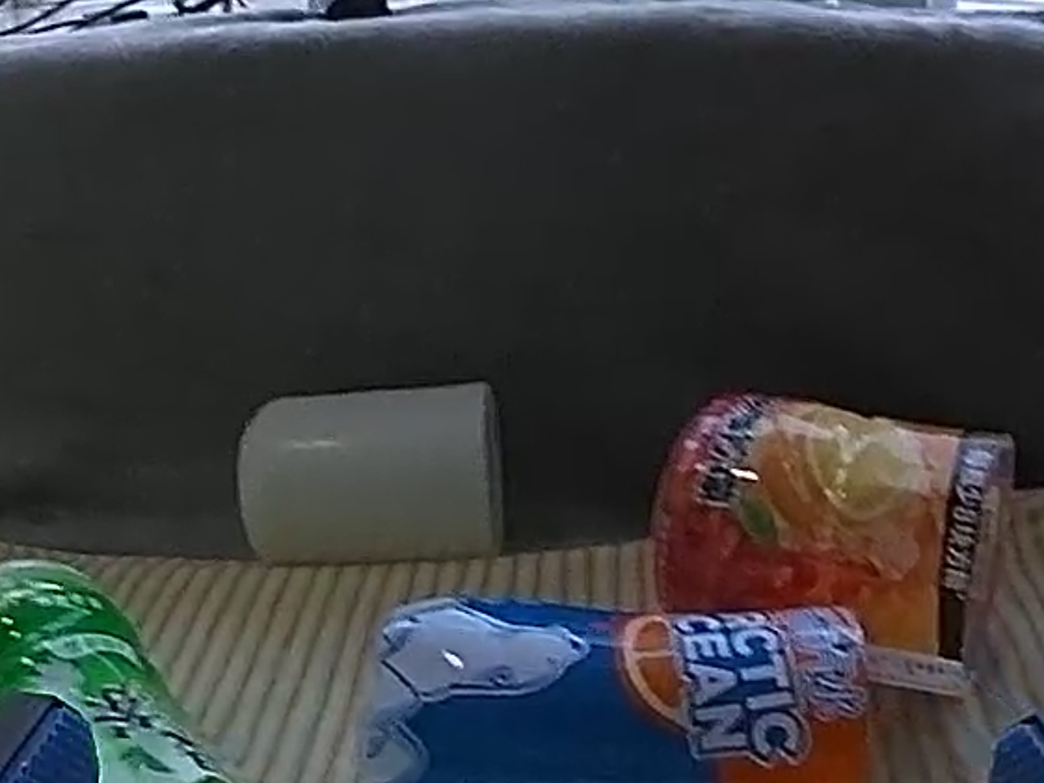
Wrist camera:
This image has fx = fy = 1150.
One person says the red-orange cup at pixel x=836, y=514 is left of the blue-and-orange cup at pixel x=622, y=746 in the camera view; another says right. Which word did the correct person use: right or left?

right

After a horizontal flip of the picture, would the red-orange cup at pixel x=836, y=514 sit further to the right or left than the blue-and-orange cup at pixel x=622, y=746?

left

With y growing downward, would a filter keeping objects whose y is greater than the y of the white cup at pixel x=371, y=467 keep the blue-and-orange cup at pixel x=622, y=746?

yes

